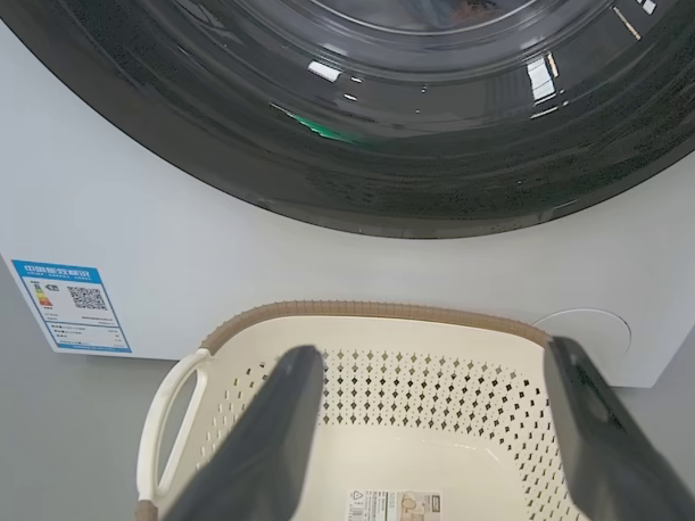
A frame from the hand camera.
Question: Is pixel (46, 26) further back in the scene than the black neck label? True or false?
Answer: I can't spot any black neck label.

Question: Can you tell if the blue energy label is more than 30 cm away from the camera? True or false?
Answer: True

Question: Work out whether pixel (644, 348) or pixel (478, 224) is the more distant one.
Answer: Pixel (644, 348)

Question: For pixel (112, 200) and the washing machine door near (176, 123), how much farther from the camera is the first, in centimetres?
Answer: 8.1 cm

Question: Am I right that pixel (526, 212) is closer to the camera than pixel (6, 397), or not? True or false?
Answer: True

